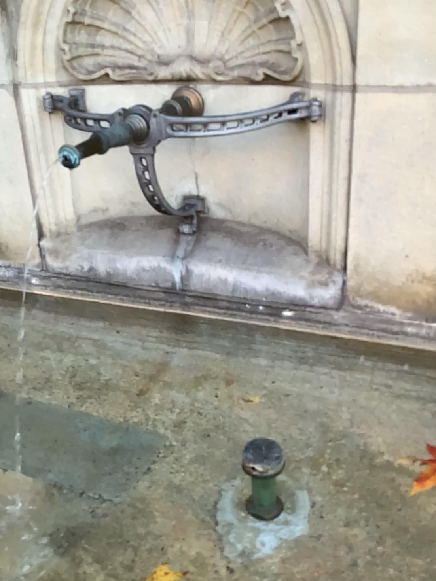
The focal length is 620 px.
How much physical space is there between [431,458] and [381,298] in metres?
0.45

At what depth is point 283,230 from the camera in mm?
1668

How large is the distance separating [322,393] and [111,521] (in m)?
0.67

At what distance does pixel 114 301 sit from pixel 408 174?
93cm

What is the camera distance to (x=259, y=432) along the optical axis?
1.52 m

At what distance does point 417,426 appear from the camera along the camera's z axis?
4.63ft

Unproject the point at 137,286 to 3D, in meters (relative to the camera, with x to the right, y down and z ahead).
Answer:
(-0.23, -0.01, 1.81)

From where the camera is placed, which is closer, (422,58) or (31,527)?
(31,527)

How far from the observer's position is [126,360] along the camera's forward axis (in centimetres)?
196

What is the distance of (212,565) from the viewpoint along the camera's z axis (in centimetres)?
105

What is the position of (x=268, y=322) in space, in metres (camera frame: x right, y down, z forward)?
(0.14, 0.09, 1.71)

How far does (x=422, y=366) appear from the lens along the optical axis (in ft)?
5.27

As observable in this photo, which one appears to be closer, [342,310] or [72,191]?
[342,310]

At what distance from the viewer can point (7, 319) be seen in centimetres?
208

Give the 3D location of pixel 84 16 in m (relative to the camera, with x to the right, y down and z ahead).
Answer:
(-0.35, -0.72, 1.58)

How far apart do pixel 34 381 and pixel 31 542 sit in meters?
0.98

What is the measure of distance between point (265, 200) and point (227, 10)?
49 cm

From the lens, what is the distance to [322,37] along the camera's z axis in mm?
1369

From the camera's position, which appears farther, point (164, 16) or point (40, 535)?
point (164, 16)

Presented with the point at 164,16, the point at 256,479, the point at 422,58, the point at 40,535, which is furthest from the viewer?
the point at 164,16

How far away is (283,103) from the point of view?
1.47 metres

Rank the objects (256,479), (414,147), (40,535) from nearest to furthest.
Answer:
(40,535) → (256,479) → (414,147)

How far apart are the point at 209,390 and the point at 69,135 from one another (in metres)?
0.85
